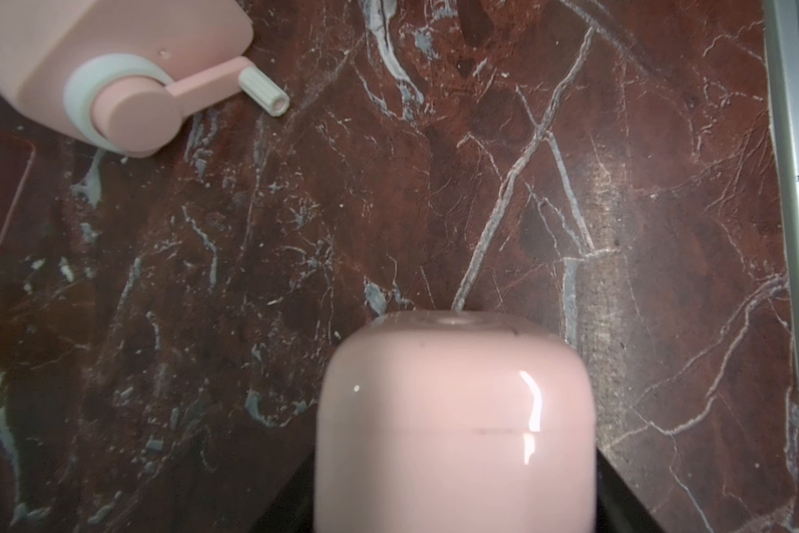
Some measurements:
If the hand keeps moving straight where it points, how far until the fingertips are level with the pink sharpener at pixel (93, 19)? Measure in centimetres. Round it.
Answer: The pink sharpener at pixel (93, 19) is 7 centimetres ahead.
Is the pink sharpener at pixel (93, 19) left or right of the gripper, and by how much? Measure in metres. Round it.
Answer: Maybe 0.12 metres left.
